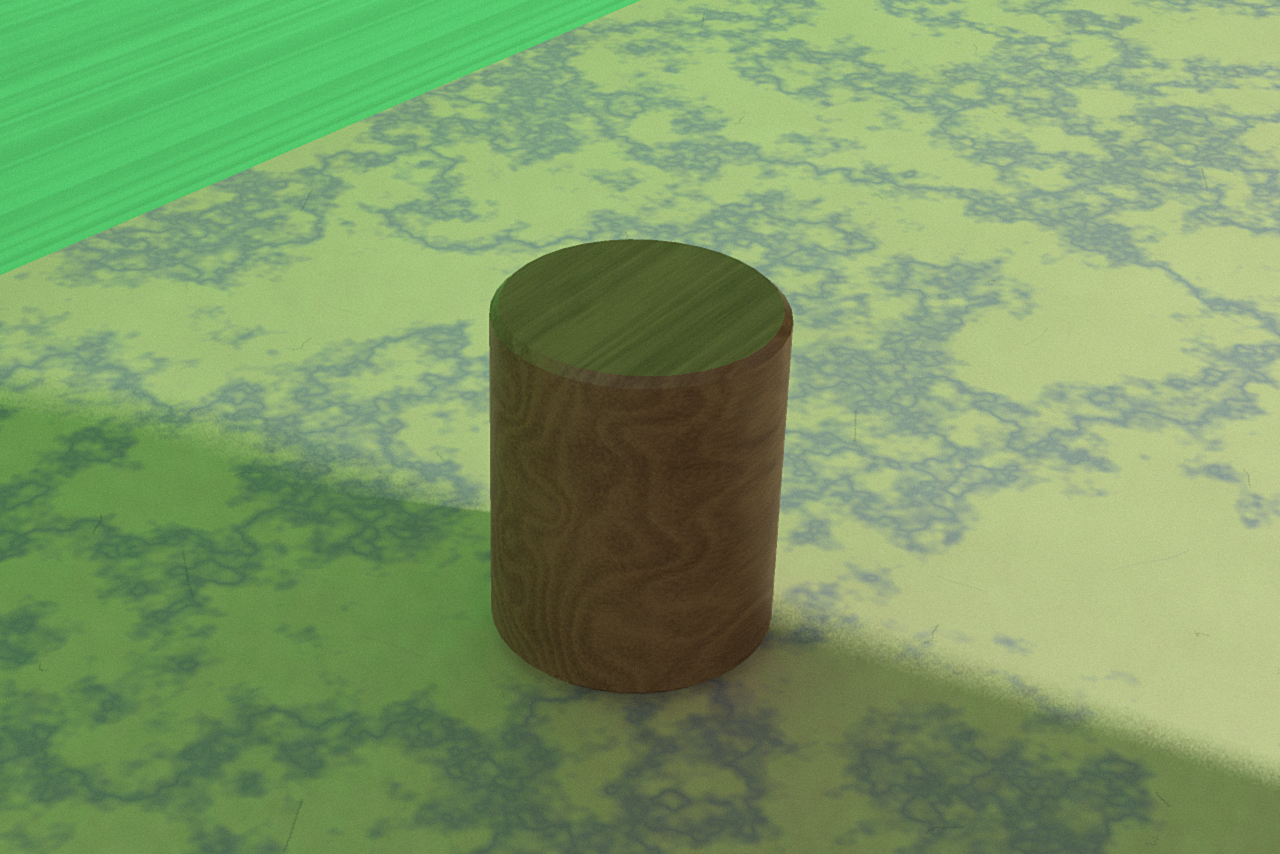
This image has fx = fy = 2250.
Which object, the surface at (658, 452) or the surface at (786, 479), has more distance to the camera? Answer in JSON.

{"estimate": "surface at (786, 479)"}

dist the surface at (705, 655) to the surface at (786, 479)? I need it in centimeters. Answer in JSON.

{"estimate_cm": 6.6}

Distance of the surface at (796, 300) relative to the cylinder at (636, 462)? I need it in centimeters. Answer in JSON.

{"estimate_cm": 15.0}

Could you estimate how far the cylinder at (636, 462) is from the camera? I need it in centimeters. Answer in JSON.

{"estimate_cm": 34.1}

